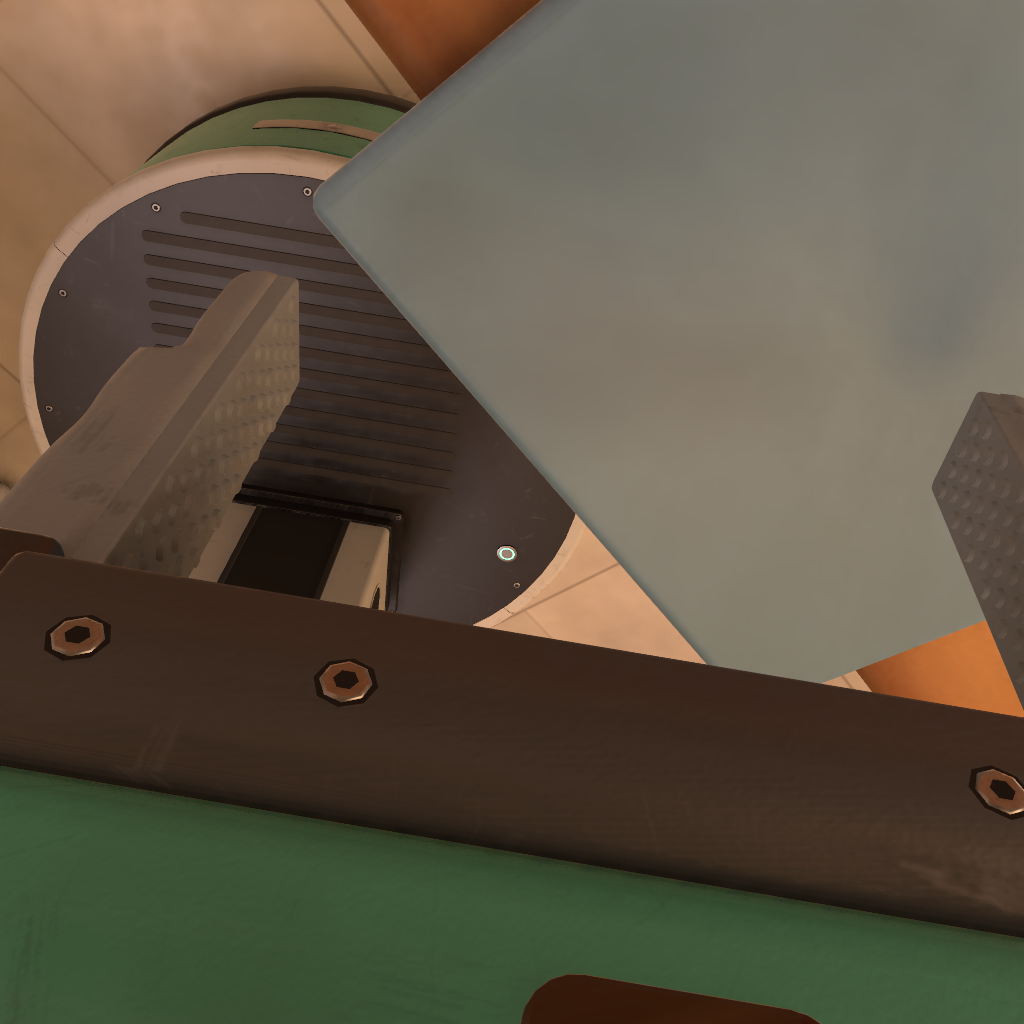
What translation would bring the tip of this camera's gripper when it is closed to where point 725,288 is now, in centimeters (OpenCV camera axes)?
(1.9, -1.9, 1.1)

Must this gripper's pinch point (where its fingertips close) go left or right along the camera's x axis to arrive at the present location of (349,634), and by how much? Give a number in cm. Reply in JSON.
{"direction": "left", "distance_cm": 3.2}

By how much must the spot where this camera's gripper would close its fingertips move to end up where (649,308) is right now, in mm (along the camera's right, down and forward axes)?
(6, -16, 15)

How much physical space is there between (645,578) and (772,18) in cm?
11.5

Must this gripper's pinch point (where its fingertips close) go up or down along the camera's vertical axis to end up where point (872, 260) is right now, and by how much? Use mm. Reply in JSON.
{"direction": "up", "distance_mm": 22}

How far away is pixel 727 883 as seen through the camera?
0.07 m

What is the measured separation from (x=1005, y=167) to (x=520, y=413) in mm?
94

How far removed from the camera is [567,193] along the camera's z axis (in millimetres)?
166

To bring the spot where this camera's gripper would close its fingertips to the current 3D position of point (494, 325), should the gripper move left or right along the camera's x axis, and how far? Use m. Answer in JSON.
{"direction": "left", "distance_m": 0.022}

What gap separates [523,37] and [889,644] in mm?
152

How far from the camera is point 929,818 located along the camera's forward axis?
7.0 cm

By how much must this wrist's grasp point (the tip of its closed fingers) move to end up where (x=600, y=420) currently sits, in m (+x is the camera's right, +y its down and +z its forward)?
(-0.001, 0.003, 0.031)

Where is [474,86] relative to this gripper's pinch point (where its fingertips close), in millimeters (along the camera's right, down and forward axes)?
(-25, -48, -5)

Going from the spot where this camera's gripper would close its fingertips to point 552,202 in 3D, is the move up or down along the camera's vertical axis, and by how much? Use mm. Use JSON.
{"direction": "up", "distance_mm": 32}

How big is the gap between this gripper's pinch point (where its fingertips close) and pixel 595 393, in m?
0.03

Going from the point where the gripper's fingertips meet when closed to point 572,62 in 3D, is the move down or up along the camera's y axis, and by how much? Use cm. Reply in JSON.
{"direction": "up", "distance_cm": 5.0}

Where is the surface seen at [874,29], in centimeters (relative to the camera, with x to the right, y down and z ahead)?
(5.5, -7.3, 14.6)

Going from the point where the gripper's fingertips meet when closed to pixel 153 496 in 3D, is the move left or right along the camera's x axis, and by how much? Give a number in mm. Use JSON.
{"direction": "left", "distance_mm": 60}

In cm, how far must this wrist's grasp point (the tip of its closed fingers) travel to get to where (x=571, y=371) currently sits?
2.7

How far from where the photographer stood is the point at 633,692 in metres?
0.08
